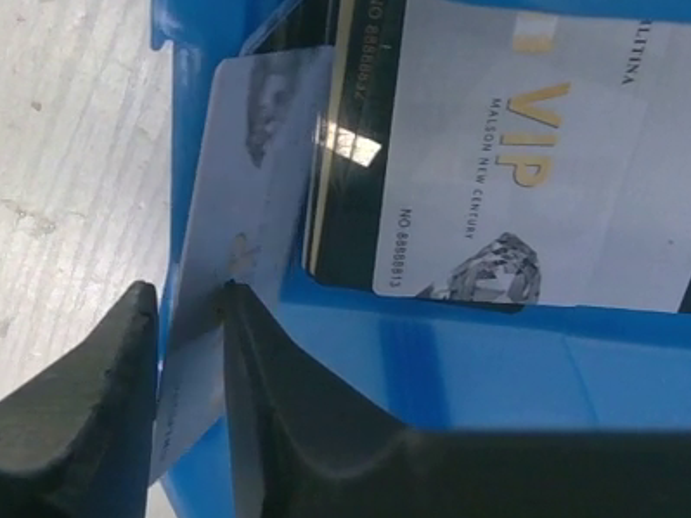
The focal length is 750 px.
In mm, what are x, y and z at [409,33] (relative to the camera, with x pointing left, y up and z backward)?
(-13, 47, -158)

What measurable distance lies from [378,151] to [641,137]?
2.25 inches

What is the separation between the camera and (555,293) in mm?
204

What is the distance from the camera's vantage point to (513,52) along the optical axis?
16.4 cm

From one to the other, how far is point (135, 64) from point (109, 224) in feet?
0.170

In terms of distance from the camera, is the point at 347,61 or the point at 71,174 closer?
the point at 347,61

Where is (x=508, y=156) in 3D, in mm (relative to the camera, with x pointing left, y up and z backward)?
(-36, 24, -179)

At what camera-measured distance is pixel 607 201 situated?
18.8cm

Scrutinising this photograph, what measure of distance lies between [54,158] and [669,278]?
0.162 meters

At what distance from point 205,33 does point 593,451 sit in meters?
0.098

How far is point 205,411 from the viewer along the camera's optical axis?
0.161 meters

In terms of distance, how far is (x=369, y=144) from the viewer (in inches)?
6.82

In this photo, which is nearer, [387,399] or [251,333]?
[251,333]

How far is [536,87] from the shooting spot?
0.169 metres

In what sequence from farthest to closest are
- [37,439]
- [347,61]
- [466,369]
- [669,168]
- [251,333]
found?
[466,369], [669,168], [347,61], [251,333], [37,439]

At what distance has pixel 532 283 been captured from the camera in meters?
0.201

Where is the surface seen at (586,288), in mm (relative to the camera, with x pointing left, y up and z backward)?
(-59, -7, -204)

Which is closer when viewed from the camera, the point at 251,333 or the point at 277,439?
the point at 277,439

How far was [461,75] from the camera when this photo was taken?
0.166 metres

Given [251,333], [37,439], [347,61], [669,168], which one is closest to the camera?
[37,439]

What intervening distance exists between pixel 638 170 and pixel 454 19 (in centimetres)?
5.8

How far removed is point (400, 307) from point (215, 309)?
74 millimetres

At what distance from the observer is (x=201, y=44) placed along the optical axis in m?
0.117
